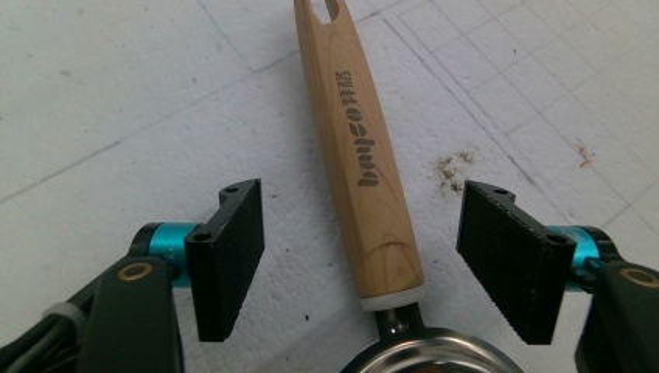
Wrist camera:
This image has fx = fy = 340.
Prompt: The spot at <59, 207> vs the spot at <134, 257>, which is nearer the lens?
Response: The spot at <134, 257>.

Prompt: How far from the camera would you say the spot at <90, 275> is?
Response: Approx. 10.8 centimetres.

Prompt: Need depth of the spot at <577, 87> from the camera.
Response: Approx. 14.7 centimetres.

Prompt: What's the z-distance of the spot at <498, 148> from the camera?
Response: Approx. 13.4 centimetres.

